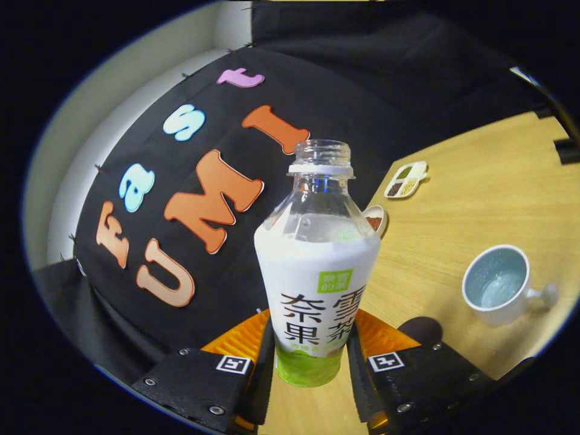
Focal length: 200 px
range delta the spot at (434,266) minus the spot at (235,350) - 18cm
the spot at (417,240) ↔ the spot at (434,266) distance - 10cm
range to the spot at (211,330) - 61cm
